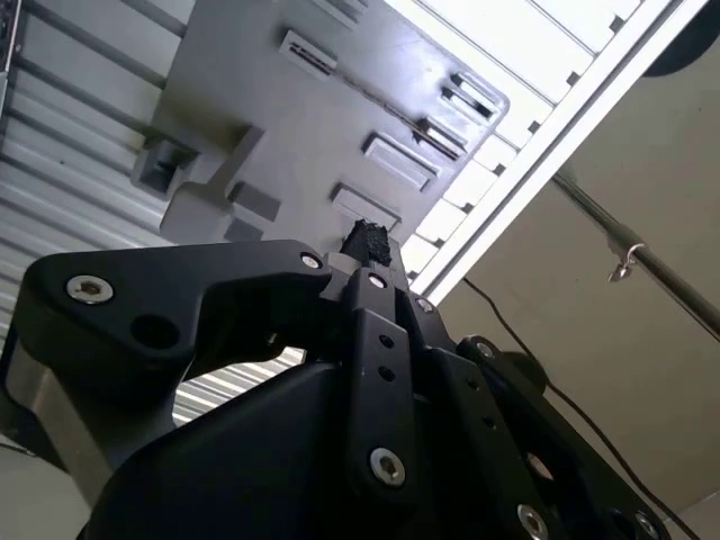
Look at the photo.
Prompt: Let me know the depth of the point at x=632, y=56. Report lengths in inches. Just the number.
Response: 12.1

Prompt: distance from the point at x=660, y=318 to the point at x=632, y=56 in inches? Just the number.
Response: 57.1

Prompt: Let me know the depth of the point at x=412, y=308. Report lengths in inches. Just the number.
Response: 4.7

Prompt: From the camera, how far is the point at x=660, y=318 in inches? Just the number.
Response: 57.8

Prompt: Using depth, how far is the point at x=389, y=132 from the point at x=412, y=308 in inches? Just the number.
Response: 9.3

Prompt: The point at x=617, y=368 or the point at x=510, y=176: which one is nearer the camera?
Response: point at x=510, y=176

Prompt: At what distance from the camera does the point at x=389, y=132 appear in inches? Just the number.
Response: 12.9

